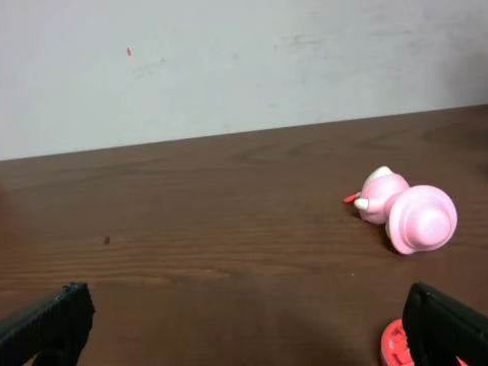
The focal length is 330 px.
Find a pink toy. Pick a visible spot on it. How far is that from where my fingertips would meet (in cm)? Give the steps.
Where the fingertips would meet: pixel (238, 300), depth ≈ 9.5 cm
Pink toy: pixel (417, 211), depth ≈ 29.3 cm
Ahead = object depth − fingertip depth = 29.3 − 9.5 = 19.8 cm
Right of the fingertips ≈ 15.7 cm
Down from the fingertips ≈ -0.9 cm
Total distance = √(ahead² + right² + down²) = √(19.8² + 15.7² + (-0.9)²) = 25.3 cm
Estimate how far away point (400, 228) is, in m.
0.300
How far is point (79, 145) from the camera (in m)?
0.647
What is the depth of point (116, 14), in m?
0.518
